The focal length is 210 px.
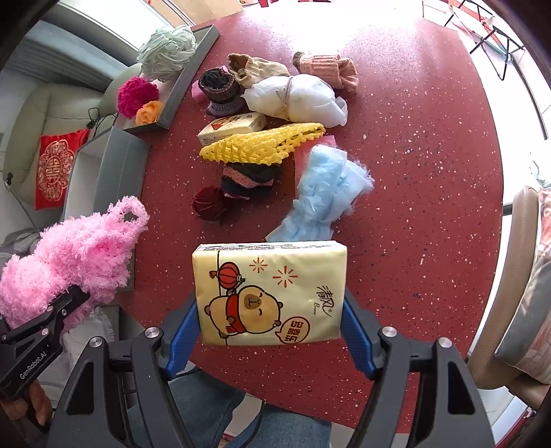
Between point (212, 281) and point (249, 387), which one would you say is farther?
point (249, 387)

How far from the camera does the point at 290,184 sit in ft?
0.787

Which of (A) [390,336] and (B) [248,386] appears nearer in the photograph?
(A) [390,336]

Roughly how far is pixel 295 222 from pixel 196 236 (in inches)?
5.94

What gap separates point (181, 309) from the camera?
9.0 centimetres

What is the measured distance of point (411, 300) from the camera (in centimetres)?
18.5

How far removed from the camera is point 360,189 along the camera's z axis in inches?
6.40

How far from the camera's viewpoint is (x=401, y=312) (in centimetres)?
18.8

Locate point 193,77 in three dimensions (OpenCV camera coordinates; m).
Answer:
(-0.151, -0.310, 0.312)

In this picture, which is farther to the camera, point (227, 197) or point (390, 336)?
point (227, 197)

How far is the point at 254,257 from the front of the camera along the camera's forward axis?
0.306ft

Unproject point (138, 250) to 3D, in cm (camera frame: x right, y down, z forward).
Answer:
(-23.3, 2.7, 32.3)

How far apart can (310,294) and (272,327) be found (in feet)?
0.080

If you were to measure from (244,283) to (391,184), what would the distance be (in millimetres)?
195

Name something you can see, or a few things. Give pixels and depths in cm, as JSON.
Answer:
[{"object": "table", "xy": [430, 207], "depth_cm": 18.4}, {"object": "tissue pack", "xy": [270, 293], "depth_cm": 9.5}]

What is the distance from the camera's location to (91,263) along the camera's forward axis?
0.399ft

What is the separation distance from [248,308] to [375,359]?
2.38 inches

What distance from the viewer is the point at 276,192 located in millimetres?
245
